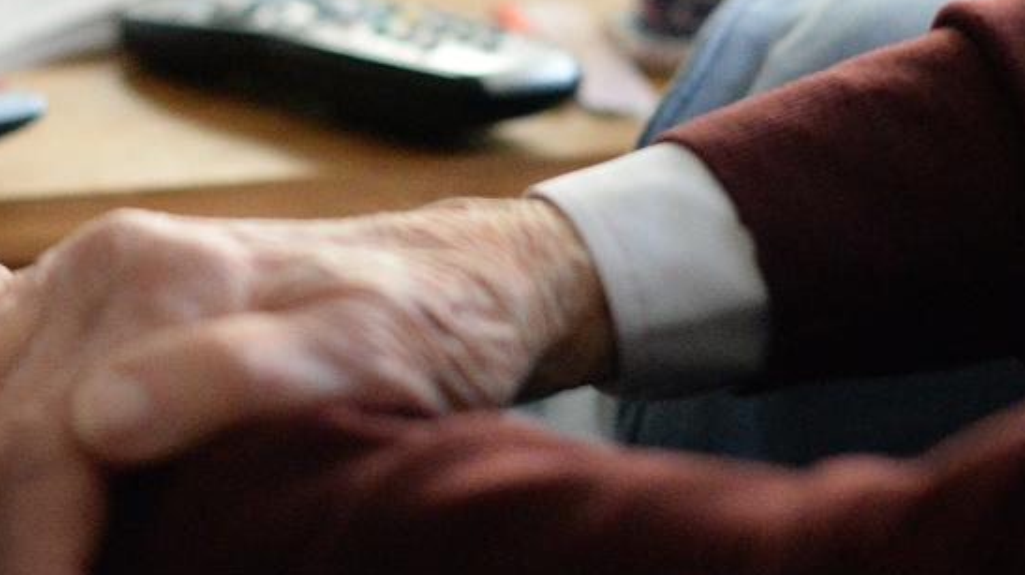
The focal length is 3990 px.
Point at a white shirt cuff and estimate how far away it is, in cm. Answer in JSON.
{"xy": [668, 268], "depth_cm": 119.2}
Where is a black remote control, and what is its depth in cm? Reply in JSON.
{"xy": [349, 55], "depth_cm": 139.3}
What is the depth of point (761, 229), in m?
1.19
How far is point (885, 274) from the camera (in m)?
1.19
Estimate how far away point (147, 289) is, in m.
1.12
